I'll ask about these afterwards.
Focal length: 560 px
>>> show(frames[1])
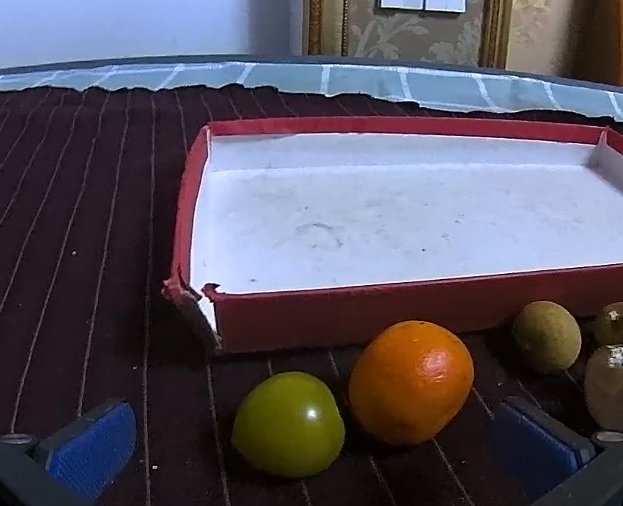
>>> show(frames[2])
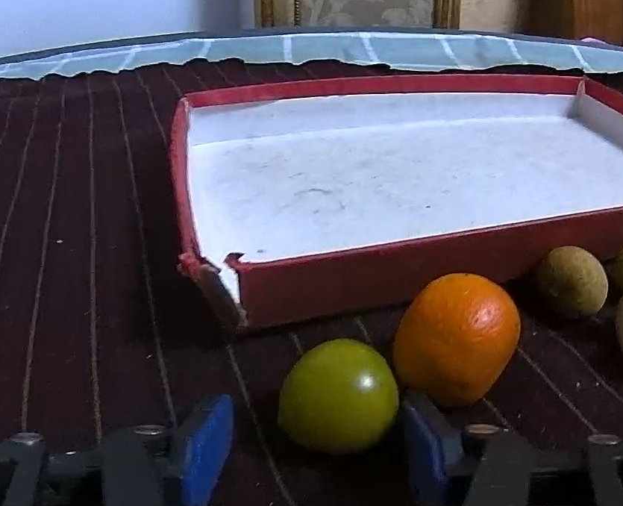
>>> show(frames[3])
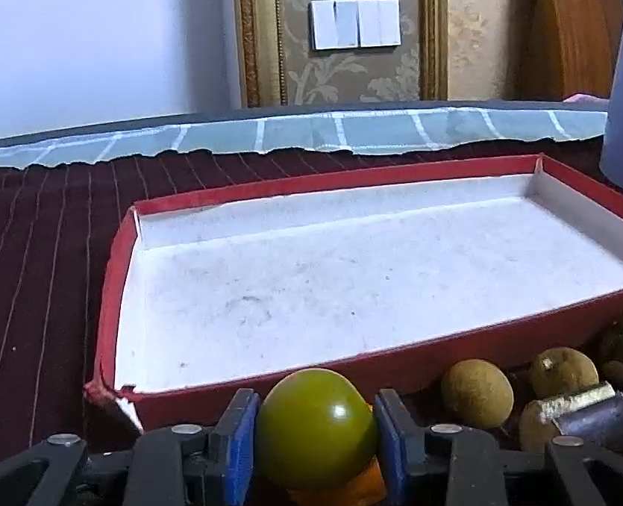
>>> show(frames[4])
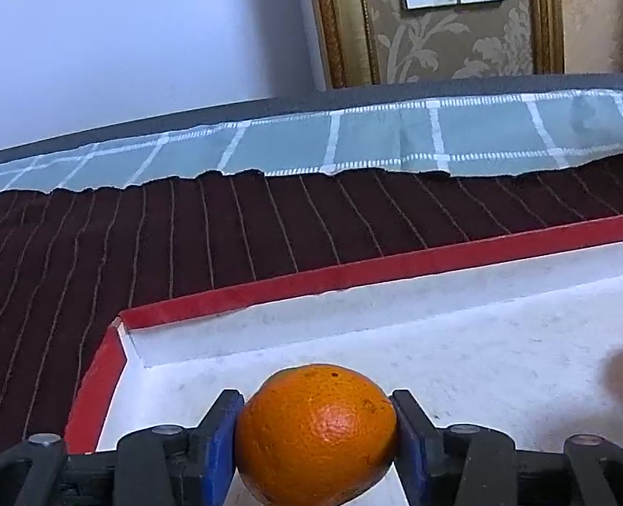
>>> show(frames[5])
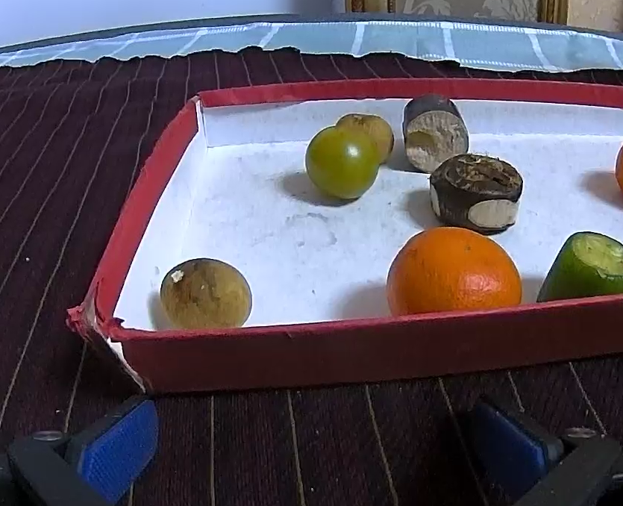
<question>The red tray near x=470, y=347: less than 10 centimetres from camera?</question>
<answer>No.</answer>
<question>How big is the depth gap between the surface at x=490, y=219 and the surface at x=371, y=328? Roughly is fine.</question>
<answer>~7 centimetres.</answer>
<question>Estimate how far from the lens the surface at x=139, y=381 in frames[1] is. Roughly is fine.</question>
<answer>~20 centimetres.</answer>
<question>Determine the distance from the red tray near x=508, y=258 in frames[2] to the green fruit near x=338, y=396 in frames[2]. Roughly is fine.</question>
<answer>~10 centimetres.</answer>
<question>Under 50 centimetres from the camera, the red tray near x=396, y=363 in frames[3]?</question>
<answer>Yes.</answer>
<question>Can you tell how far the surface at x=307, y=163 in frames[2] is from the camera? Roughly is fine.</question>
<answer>~32 centimetres.</answer>
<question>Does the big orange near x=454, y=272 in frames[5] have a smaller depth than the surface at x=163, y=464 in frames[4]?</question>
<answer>No.</answer>
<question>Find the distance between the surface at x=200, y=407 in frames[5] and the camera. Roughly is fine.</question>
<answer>~16 centimetres.</answer>
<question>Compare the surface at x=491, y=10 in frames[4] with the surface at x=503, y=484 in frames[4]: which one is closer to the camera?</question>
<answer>The surface at x=503, y=484 in frames[4].</answer>
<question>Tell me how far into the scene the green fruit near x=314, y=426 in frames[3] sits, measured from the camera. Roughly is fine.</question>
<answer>~13 centimetres.</answer>
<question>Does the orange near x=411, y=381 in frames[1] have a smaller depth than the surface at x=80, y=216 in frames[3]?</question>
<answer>Yes.</answer>
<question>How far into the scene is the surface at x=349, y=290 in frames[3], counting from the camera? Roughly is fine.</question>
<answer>~30 centimetres.</answer>
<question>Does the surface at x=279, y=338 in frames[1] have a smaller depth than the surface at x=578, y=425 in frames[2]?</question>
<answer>No.</answer>
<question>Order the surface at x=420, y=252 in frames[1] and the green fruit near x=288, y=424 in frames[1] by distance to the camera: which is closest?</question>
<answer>The green fruit near x=288, y=424 in frames[1].</answer>
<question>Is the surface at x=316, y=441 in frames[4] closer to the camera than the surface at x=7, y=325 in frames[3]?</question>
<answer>Yes.</answer>
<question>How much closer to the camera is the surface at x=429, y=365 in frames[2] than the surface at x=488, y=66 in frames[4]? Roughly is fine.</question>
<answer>66 centimetres.</answer>
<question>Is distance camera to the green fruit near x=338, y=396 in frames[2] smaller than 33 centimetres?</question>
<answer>Yes.</answer>
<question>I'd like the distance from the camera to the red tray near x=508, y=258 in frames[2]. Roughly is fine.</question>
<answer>~21 centimetres.</answer>
